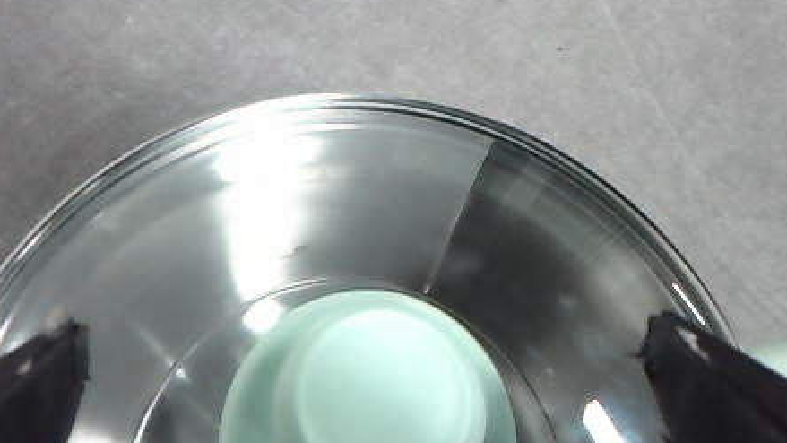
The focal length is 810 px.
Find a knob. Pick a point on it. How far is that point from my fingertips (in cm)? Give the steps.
Where the fingertips would meet: at (374, 341), depth ≈ 12.3 cm
Knob: at (371, 404), depth ≈ 11.4 cm
Ahead = object depth - fingertip depth = 11.4 - 12.3 = -0.9 cm
Right of the fingertips ≈ 0.0 cm
Down from the fingertips ≈ 0.7 cm
Straight-line distance = sqrt(ahead^2 + right^2 + down^2) = sqrt((-0.9)^2 + 0.0^2 + 0.7^2) = 1.1 cm
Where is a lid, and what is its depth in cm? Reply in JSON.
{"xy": [321, 255], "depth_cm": 20.9}
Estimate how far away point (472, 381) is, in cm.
12.0
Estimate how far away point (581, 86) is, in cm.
37.5
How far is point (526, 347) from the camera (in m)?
0.209
